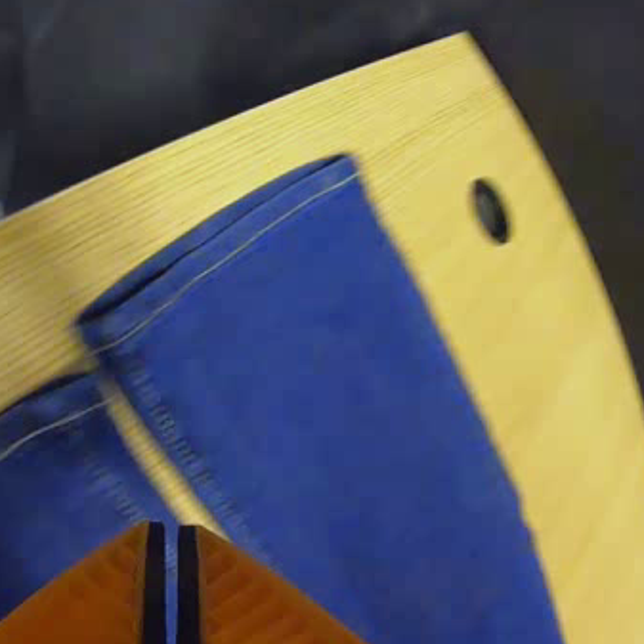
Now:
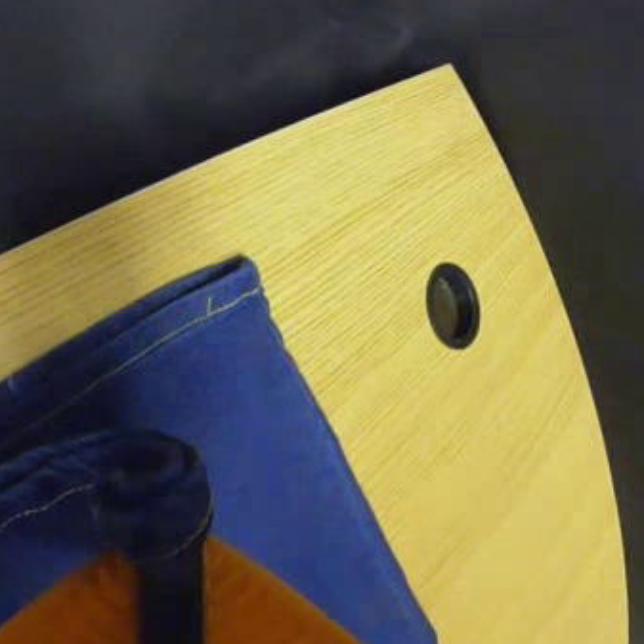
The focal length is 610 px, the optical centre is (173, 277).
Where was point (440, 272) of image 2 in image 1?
[478, 184]
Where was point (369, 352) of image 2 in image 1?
[440, 236]
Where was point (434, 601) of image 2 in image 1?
[518, 465]
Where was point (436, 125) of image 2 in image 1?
[461, 75]
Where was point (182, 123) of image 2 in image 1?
[234, 96]
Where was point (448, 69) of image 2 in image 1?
[464, 35]
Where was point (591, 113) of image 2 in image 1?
[578, 61]
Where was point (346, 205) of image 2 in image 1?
[409, 127]
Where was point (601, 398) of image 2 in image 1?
[615, 304]
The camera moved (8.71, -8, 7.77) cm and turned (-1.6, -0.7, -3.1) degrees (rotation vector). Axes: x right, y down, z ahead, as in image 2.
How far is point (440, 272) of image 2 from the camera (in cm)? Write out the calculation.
In image 1: (478, 184)
Lens distortion: too large to triangulate
Depth: about 36.4 cm
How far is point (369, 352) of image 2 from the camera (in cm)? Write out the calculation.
In image 1: (440, 236)
Lens distortion: too large to triangulate
Depth: about 31.9 cm
